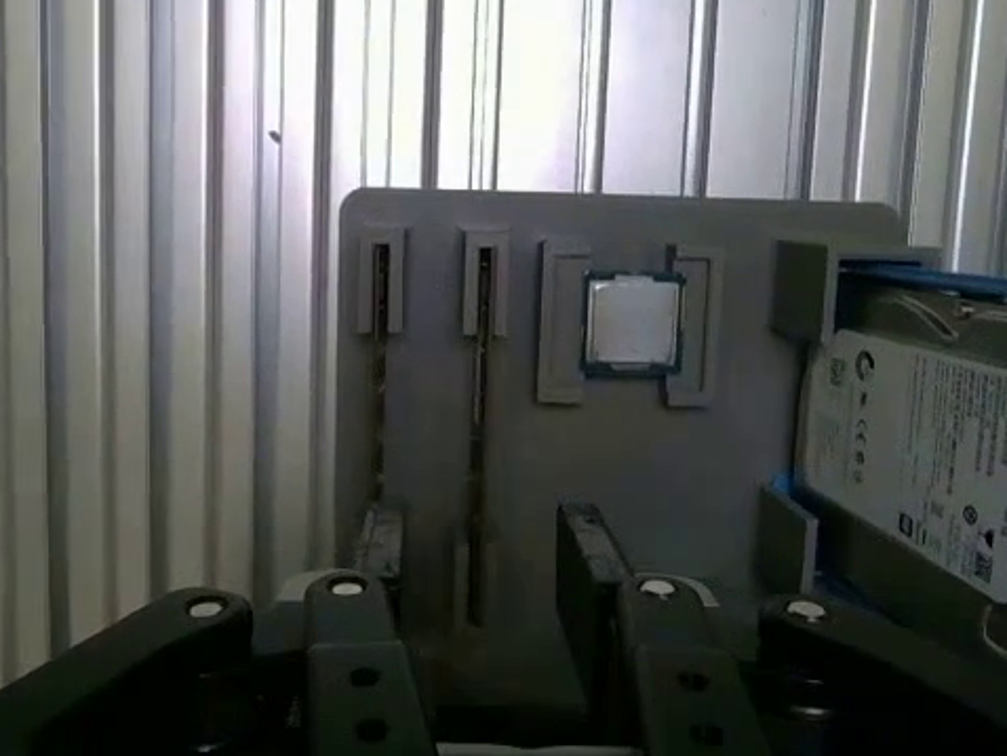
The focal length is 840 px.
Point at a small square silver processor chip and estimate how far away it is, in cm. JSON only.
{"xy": [633, 331], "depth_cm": 29.6}
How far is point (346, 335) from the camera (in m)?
0.307
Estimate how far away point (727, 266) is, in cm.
30.4
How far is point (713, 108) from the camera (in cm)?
30.6
